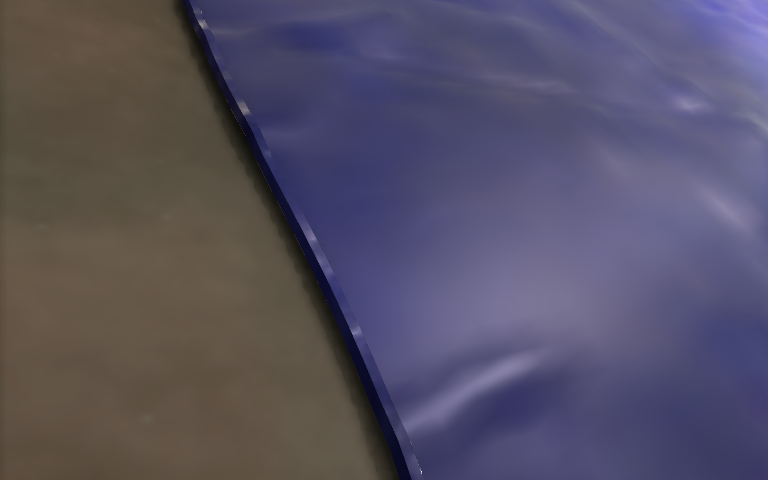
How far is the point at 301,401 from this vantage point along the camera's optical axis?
18.3 centimetres

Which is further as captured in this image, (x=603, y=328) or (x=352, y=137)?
(x=352, y=137)

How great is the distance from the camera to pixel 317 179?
24.3 cm

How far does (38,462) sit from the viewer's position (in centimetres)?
15.2

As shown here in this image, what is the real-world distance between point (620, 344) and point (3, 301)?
17.7 centimetres

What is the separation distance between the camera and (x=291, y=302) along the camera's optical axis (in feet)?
0.674

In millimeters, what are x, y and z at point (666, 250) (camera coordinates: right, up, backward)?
(108, -4, -280)

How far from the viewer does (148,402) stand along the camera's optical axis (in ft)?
0.556

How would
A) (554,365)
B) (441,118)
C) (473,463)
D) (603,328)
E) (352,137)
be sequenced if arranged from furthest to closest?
1. (441,118)
2. (352,137)
3. (603,328)
4. (554,365)
5. (473,463)

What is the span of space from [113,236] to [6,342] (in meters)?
0.043

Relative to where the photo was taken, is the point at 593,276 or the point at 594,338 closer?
the point at 594,338

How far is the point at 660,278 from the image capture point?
265mm

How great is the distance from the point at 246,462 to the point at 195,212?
3.27 inches

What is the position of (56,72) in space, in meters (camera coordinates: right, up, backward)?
(-0.111, 0.057, -0.247)

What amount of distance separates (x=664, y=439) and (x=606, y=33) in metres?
0.282

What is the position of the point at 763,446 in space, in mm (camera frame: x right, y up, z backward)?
(114, -62, -219)

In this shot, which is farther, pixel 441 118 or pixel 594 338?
pixel 441 118

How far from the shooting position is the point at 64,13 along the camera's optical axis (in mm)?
273

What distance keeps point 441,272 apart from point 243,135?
8.5 centimetres

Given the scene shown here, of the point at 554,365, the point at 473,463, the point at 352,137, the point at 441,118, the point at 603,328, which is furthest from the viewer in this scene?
the point at 441,118

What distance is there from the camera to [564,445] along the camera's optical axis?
196 millimetres

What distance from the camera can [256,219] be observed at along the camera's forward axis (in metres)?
0.225

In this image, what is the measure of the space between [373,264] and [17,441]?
0.106 m
